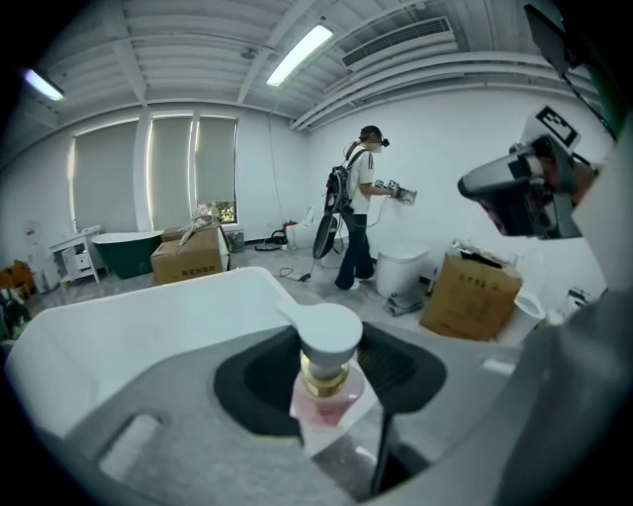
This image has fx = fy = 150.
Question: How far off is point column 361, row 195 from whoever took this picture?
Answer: Depth: 46.4 in.

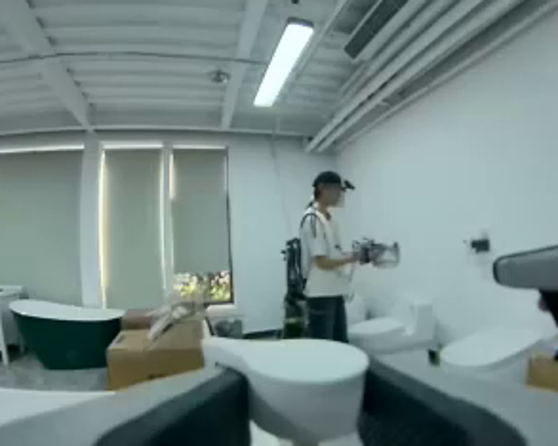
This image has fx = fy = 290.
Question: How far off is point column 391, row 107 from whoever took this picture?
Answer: Depth: 106.9 in.

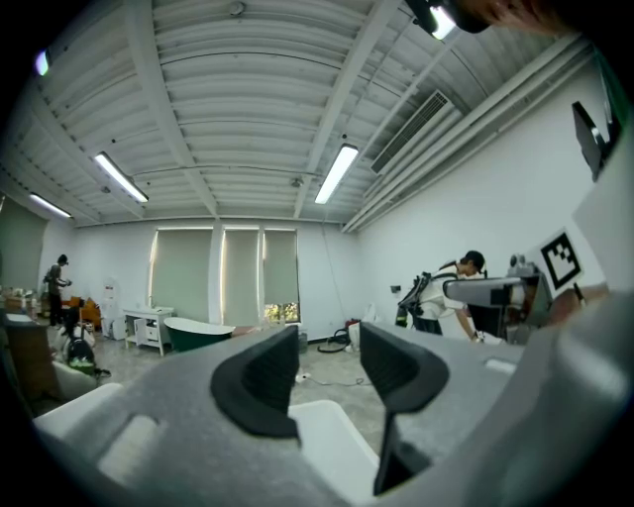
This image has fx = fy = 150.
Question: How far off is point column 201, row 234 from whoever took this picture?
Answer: Depth: 104.6 in.

